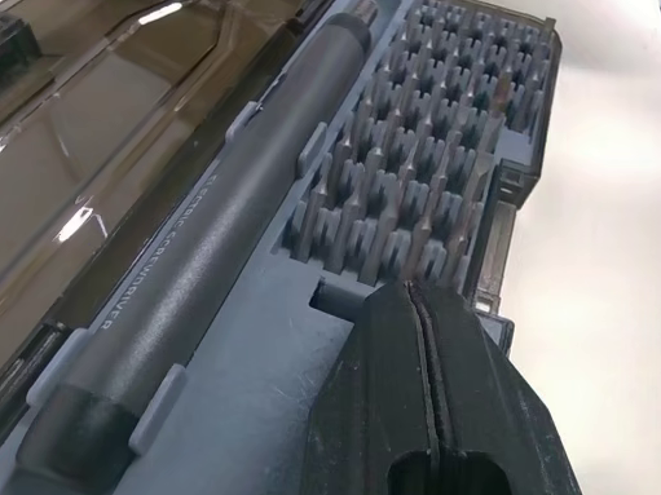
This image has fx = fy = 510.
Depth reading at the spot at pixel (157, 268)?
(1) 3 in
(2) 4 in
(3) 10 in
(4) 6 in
2
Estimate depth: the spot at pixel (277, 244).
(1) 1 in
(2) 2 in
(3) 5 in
3
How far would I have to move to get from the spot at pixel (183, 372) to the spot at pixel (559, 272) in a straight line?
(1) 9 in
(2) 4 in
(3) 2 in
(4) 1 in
2
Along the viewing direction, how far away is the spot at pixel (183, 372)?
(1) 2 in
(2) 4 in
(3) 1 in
2
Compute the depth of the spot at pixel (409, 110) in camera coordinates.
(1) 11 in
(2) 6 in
2
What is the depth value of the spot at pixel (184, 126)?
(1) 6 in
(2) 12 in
1
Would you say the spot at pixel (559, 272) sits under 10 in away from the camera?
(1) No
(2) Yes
2
